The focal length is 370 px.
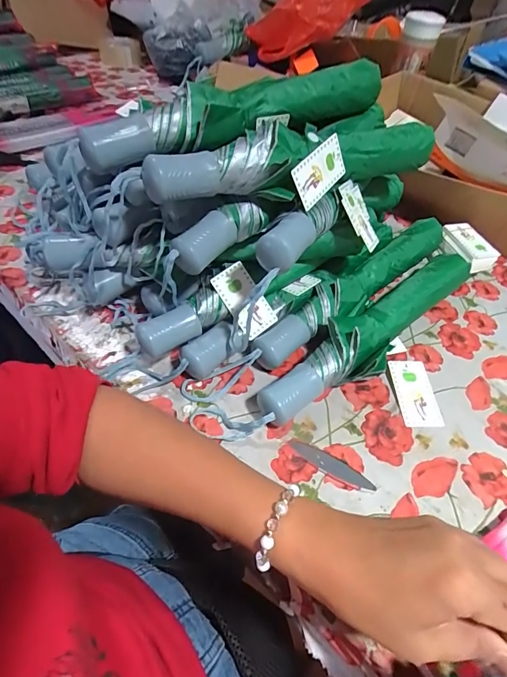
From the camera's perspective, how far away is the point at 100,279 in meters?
0.40

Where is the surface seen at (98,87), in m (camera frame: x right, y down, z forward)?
(-0.339, -0.549, 0.821)

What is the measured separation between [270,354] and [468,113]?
19.01 inches

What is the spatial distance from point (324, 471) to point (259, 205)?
0.842 ft

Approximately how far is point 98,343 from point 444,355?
0.39m

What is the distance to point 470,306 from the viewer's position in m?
0.49

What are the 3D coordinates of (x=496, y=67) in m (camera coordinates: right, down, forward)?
(0.410, -0.457, 0.631)

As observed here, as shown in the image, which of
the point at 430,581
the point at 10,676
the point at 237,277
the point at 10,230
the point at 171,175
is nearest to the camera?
the point at 10,676

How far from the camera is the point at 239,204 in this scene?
14.07 inches

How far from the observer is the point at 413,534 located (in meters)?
0.21

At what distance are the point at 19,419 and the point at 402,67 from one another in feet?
2.82

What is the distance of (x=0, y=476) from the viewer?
0.21 m

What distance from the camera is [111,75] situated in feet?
2.62

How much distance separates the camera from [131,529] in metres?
0.44

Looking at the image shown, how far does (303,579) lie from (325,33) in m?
0.96

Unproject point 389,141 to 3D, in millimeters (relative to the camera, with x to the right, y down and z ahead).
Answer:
(151, -220, 418)

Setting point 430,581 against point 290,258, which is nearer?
point 430,581

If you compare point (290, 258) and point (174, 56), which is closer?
point (290, 258)

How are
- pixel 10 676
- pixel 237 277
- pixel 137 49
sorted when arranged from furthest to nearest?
pixel 137 49
pixel 237 277
pixel 10 676

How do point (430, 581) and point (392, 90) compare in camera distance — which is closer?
point (430, 581)

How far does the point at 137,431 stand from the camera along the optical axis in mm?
261

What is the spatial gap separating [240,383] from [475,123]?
1.694ft

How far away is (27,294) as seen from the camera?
0.43m
